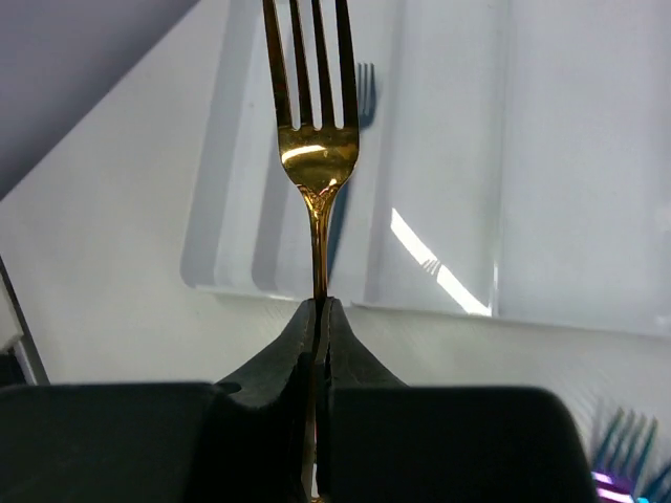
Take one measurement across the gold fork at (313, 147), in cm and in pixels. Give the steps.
Physical span ≈ 2.6 cm
Edges: (279, 151), (359, 142)
Span in pixels = √((359 − 279)² + (151 − 142)²) = 81 px
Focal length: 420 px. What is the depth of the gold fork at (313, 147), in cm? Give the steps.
Depth = focal length × physical span ÷ span in pixels = 420 × 2.6 ÷ 81 = 13.5 cm
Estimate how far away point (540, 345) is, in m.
0.253
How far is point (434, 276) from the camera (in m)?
0.282
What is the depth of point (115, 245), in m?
0.381
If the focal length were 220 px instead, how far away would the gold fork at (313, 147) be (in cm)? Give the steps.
Depth = focal length × physical span ÷ span in pixels = 220 × 2.6 ÷ 81 = 7.1 cm
